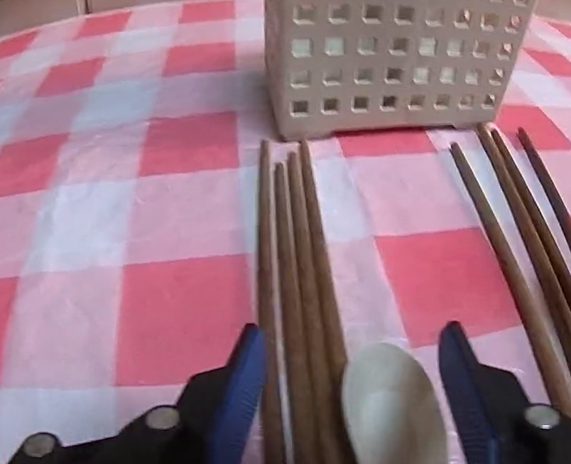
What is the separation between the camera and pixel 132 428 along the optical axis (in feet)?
0.254

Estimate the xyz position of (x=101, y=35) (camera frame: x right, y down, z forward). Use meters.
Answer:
(-0.186, -0.188, 0.374)

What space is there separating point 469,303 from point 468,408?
93 mm

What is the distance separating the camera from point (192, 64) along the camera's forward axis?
1.048 feet

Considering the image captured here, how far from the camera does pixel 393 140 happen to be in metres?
0.249

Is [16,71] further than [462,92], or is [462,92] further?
[16,71]

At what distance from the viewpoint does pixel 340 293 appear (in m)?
0.177

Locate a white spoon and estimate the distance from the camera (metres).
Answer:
(397, 428), 0.134 metres

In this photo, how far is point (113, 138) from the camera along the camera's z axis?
253mm

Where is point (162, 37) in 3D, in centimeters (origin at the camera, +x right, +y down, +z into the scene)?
(-11.6, -17.4, 36.2)

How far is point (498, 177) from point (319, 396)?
0.162 meters

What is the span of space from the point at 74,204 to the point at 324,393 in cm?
16.0

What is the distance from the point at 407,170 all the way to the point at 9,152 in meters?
0.255

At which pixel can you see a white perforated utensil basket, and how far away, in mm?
(391, 21), 196 mm

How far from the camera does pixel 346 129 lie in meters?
0.245

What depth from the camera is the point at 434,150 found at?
9.58 inches

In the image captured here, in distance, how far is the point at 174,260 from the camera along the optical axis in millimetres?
190

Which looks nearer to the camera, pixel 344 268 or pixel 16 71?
pixel 344 268

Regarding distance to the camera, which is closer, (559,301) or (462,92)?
(559,301)
